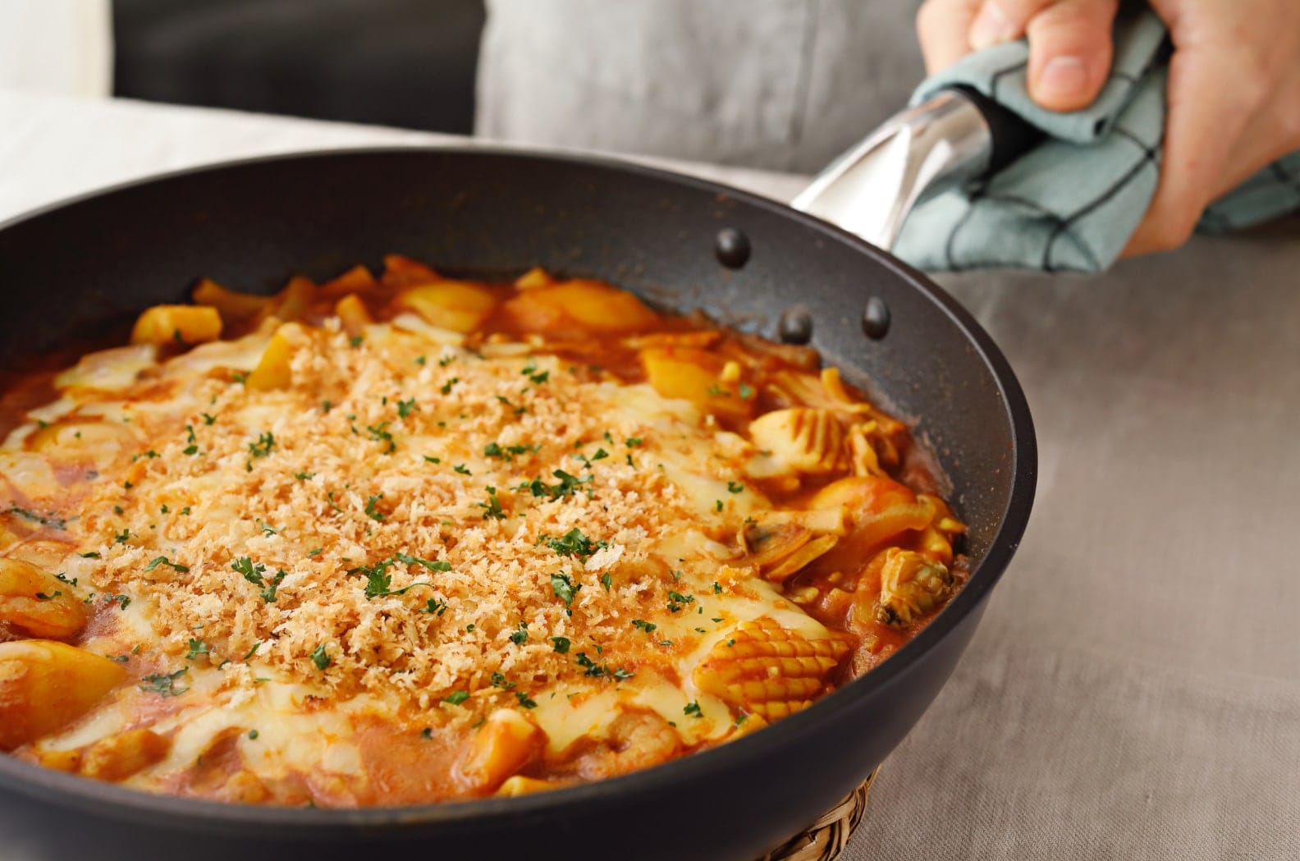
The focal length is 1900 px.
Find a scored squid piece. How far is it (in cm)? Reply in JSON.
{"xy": [770, 667], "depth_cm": 48.0}
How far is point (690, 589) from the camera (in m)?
0.508
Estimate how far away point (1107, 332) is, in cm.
69.5
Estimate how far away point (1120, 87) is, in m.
0.637
